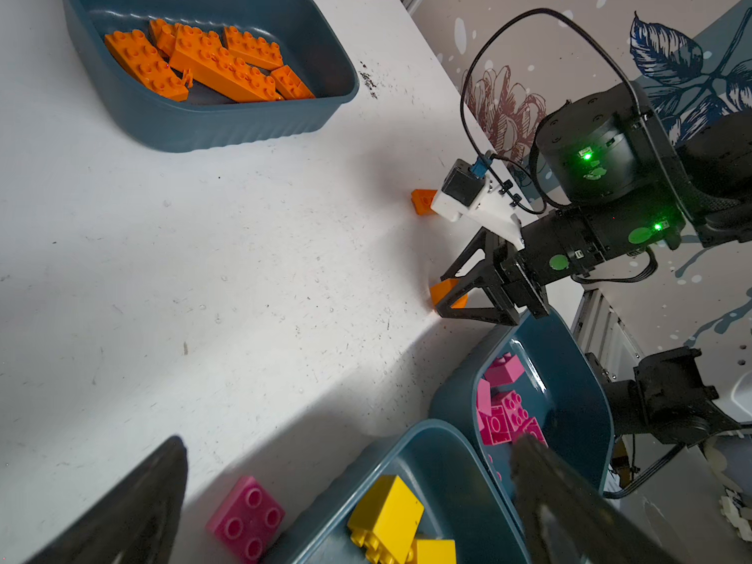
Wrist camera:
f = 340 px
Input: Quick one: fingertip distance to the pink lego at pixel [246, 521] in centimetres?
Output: About 15.0 centimeters.
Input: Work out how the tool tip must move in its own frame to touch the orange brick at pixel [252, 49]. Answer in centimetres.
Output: Left by 9.9 centimeters; up by 11.3 centimeters; forward by 36.1 centimeters.
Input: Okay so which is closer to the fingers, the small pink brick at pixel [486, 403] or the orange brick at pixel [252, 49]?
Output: The small pink brick.
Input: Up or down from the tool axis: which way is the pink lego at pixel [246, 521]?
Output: Down.
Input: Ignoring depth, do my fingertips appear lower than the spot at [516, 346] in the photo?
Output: Yes.
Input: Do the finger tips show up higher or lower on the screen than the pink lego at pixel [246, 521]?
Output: Higher.
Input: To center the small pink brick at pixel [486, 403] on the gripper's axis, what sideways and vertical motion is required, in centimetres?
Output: Right by 13.7 centimeters; down by 18.0 centimeters.
